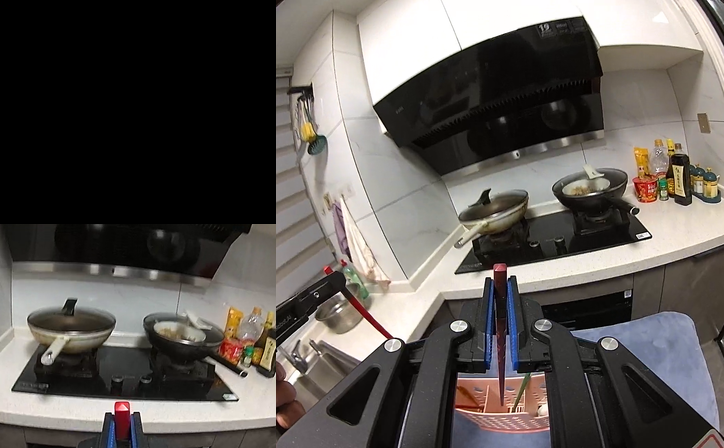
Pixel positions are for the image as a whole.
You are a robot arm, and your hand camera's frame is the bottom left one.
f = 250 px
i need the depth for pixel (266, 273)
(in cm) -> Roughly 118.1 cm.
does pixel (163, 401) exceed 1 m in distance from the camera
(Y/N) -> N.
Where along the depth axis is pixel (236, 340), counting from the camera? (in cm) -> Roughly 115.0 cm.
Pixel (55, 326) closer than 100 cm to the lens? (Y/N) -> Y.
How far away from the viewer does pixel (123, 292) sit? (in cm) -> Roughly 112.3 cm.
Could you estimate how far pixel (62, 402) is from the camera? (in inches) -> Roughly 26.6 in.
